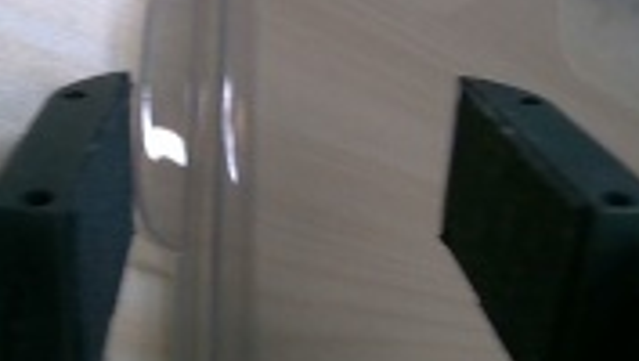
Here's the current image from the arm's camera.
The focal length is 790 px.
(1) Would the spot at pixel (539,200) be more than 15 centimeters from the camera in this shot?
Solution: No
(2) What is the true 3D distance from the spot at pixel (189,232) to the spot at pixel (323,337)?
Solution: 3.1 centimeters
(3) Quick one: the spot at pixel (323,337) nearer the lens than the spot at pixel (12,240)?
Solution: No
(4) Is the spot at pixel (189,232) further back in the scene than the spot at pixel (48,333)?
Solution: Yes
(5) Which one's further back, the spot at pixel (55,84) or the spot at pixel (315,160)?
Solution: The spot at pixel (315,160)
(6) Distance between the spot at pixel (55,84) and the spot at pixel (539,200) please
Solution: 6.7 centimeters
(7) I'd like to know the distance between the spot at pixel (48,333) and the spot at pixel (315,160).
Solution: 7.3 centimeters
